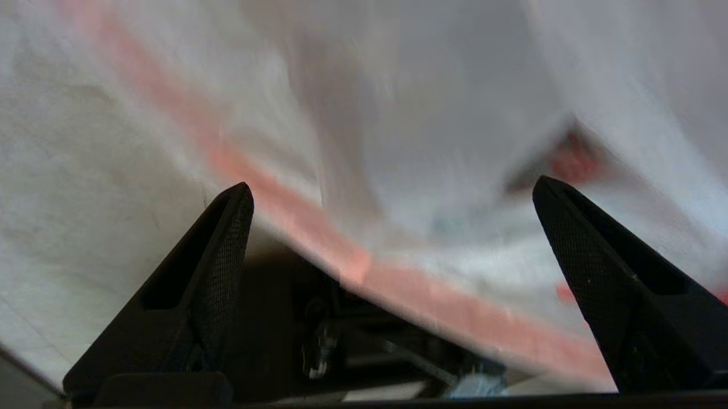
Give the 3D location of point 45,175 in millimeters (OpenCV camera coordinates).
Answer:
(-357, -38, 410)

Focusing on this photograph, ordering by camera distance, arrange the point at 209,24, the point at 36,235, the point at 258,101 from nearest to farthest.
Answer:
1. the point at 209,24
2. the point at 258,101
3. the point at 36,235

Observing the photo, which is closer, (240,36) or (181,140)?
(240,36)

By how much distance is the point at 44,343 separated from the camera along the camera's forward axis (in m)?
0.654

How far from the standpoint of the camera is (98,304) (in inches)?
23.44

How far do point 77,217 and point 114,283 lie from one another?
0.495ft

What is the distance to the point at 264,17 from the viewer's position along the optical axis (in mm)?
326

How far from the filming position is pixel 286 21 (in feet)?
1.076

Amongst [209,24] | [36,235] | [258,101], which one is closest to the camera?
[209,24]

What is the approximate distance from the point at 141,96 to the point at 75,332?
52.1cm

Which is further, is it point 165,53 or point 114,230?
point 114,230

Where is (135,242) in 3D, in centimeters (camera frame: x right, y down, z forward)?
(-31.8, 4.6, 51.0)

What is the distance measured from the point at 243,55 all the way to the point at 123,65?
10.9 cm

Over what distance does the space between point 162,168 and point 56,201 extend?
0.138 meters

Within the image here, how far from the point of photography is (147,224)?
1.604ft

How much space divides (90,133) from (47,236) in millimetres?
193

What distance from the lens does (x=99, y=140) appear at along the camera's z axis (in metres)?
0.390

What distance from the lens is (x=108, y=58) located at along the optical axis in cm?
33.0

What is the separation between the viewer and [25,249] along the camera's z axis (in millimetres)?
484

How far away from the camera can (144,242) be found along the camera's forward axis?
0.513 metres

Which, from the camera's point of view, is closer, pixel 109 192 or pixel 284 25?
pixel 284 25

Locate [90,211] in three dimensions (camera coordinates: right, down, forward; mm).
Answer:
(-341, 3, 457)

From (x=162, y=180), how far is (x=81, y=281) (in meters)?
0.256
